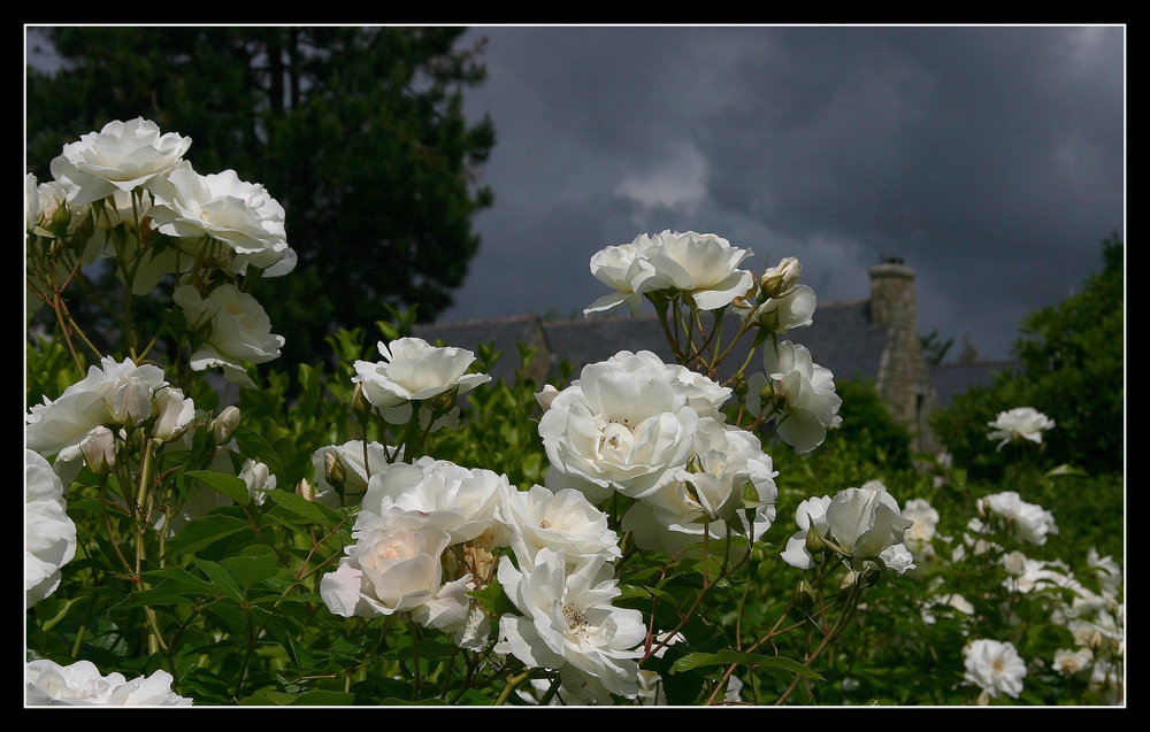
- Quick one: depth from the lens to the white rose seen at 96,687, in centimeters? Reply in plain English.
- In this image, the depth of the white rose seen at 96,687 is roughly 63.4 cm.
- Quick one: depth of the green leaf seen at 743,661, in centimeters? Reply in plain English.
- In this image, the depth of the green leaf seen at 743,661 is roughly 64.5 cm.
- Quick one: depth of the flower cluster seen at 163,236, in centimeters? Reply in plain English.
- In this image, the depth of the flower cluster seen at 163,236 is roughly 70.0 cm.
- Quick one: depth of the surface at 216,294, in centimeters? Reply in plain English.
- In this image, the depth of the surface at 216,294 is roughly 69.6 cm.
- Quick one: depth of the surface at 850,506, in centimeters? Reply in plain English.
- In this image, the depth of the surface at 850,506 is roughly 65.7 cm.
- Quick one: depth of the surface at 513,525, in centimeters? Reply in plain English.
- In this image, the depth of the surface at 513,525 is roughly 63.6 cm.
